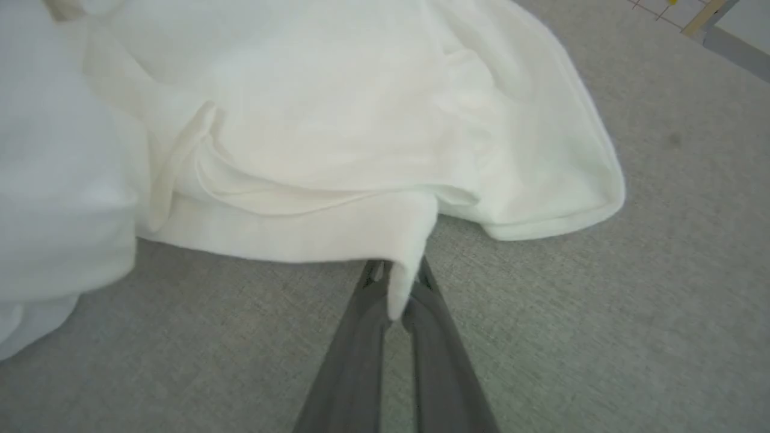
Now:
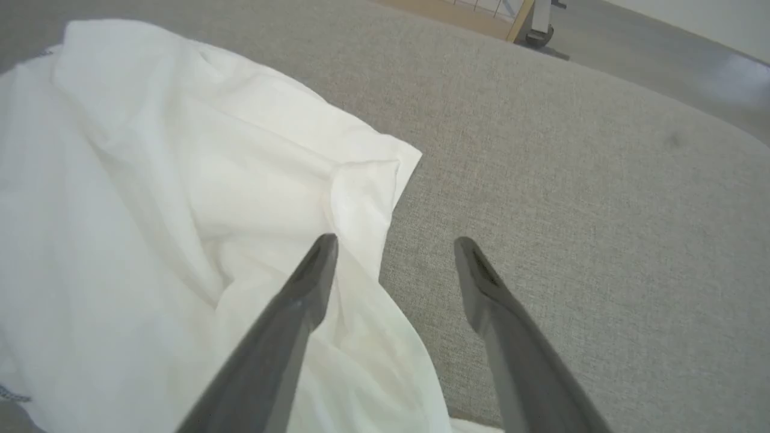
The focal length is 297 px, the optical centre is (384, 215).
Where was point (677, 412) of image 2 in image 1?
out of view
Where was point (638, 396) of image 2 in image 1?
out of view
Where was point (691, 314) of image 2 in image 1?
out of view
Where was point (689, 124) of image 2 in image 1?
out of view
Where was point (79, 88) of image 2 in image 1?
out of view
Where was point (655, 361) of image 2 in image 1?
out of view
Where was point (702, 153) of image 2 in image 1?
out of view
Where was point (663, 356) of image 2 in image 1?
out of view
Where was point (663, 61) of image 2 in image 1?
out of view
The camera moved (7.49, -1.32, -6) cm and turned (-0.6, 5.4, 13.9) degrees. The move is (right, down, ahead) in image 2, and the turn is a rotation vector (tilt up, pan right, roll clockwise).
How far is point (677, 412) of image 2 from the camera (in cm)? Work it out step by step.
In image 1: out of view, so can't triangulate
Depth: about 16.6 cm
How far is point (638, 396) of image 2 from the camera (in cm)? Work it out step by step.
In image 1: out of view, so can't triangulate
Depth: about 16.7 cm
